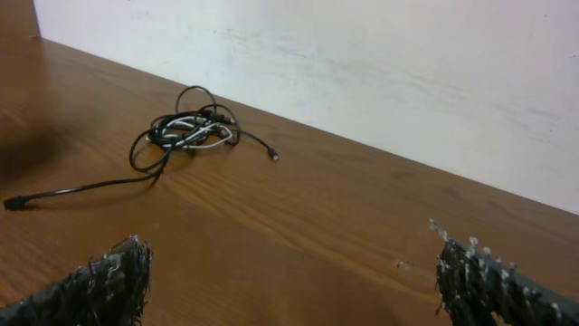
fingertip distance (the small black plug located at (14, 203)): 361 millimeters.
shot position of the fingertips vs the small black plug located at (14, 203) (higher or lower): Lower.
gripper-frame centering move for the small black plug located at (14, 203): Left 291 millimeters, down 98 millimeters.
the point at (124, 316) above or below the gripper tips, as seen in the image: Below.
